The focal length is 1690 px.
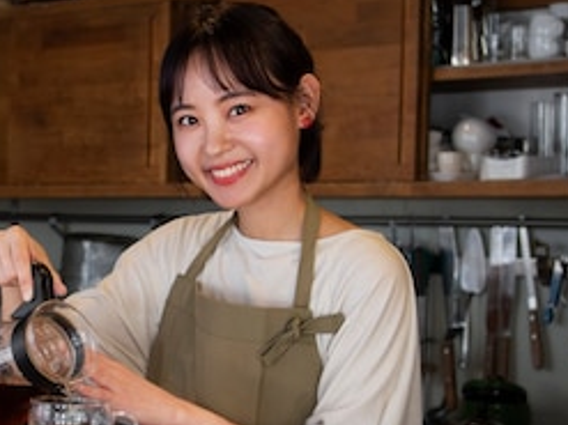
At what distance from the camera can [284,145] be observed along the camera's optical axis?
8.10ft

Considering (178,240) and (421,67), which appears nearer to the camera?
(178,240)

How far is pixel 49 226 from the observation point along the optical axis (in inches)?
213

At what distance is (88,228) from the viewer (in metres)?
5.33

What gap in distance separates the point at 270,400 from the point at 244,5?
58 cm

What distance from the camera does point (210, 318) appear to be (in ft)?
8.41

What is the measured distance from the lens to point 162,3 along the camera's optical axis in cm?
467

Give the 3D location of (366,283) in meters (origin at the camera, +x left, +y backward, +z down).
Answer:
(-0.12, -2.42, 0.10)

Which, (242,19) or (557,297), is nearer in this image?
(242,19)

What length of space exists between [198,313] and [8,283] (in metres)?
0.43

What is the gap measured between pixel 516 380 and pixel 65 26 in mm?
1653

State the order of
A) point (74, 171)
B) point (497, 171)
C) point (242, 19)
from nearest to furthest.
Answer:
point (242, 19) < point (497, 171) < point (74, 171)

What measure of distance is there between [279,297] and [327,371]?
7.4 inches

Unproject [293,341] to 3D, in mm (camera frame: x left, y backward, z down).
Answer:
(-14, -2453, 186)

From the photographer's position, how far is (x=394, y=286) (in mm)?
2414

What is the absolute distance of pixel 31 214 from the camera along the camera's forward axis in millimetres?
5446

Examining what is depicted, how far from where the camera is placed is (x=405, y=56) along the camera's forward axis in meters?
4.20

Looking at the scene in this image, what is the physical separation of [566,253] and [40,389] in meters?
2.49

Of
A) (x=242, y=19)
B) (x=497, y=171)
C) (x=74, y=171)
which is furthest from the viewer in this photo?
(x=74, y=171)

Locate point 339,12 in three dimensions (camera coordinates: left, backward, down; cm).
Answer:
(-14, -432, -50)

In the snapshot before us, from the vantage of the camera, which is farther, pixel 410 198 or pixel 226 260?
pixel 410 198

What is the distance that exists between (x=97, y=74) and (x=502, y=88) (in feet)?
3.80

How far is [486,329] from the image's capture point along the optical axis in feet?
14.3
